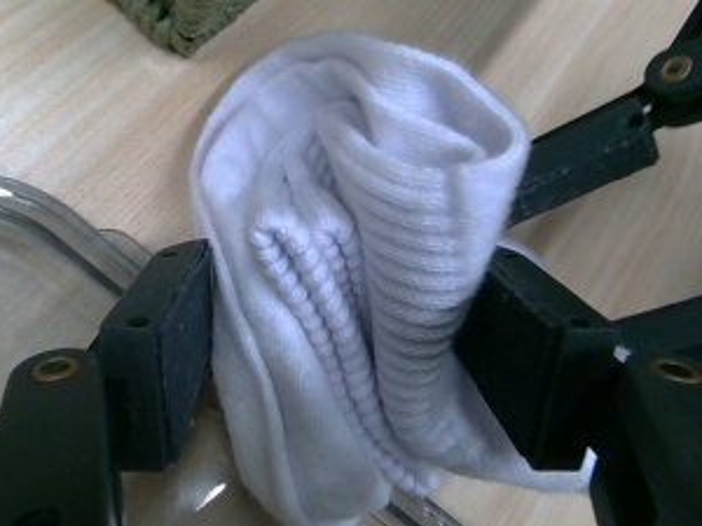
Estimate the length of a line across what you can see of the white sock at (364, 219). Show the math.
Real size ≈ 9.0 cm
Edge pixels: (333, 32), (410, 489)
Size in pixels = √((410 - 333)² + (489 - 32)²) = 463 px
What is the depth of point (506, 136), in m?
0.085
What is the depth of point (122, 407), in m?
0.069
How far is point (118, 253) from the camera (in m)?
0.110
